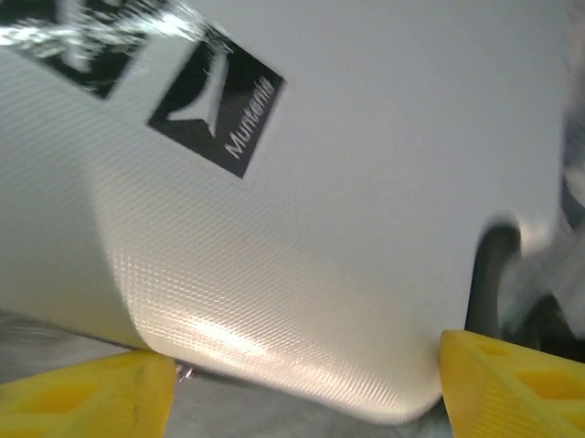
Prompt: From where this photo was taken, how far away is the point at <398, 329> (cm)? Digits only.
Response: 10.4

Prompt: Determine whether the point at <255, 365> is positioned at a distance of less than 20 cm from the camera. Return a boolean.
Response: true

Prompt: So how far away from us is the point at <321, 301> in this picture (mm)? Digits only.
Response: 96

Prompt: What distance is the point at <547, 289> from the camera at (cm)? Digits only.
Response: 48.7

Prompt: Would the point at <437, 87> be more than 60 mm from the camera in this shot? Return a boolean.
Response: true

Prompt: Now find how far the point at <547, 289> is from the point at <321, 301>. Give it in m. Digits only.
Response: 0.522

